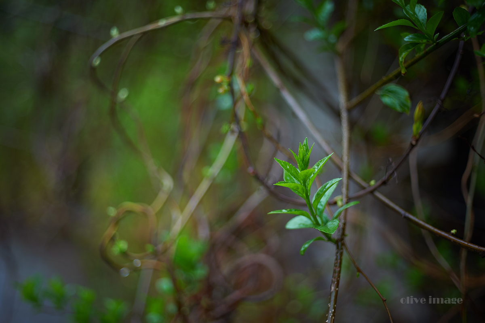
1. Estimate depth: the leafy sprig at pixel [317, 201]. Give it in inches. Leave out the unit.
7.8
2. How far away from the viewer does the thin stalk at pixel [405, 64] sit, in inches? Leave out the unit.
8.2
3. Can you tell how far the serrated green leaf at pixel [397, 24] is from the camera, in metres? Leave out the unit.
0.185
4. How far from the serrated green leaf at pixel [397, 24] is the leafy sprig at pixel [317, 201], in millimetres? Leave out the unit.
119
